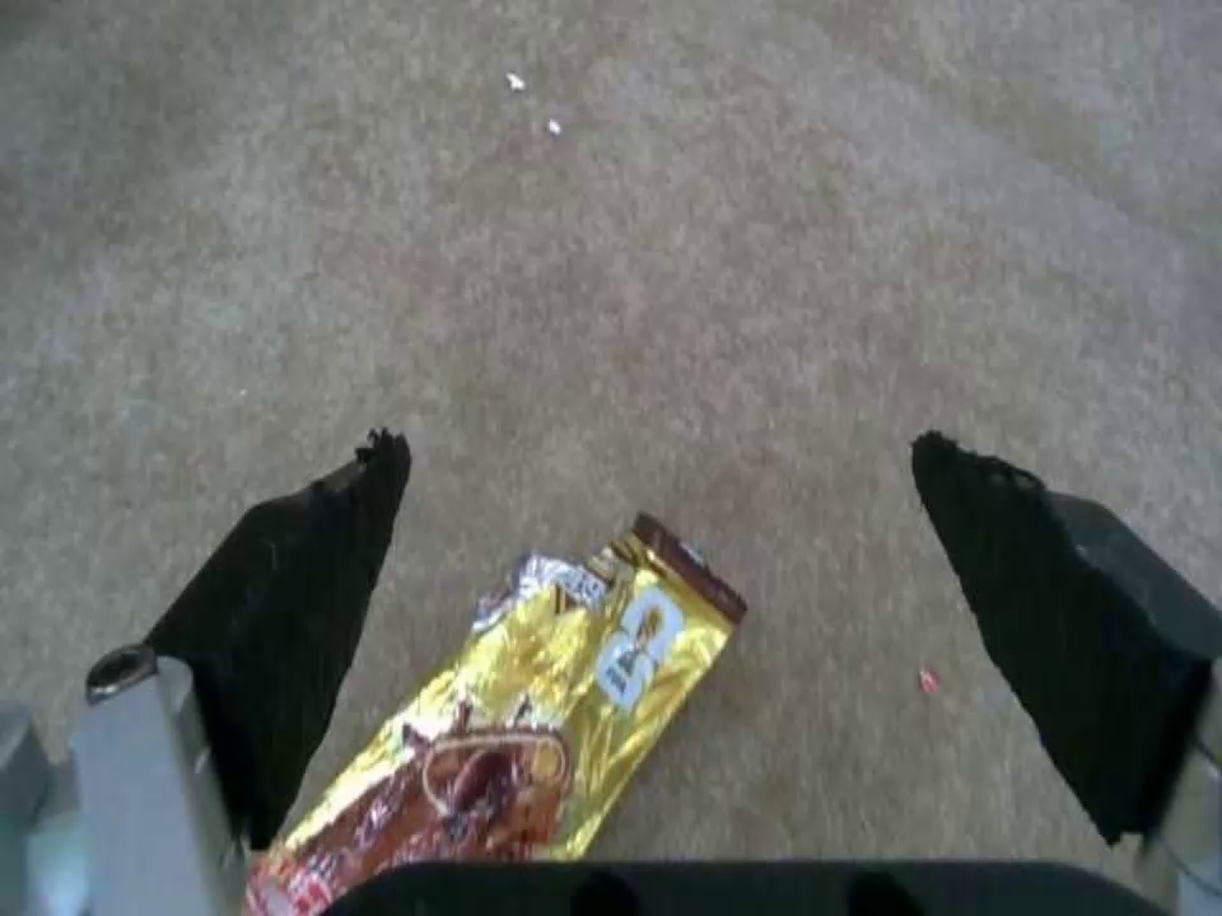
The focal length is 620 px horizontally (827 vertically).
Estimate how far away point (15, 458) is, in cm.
22.8
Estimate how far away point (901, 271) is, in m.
0.30
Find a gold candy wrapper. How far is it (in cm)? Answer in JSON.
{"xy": [535, 713], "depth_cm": 20.5}
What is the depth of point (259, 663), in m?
0.07
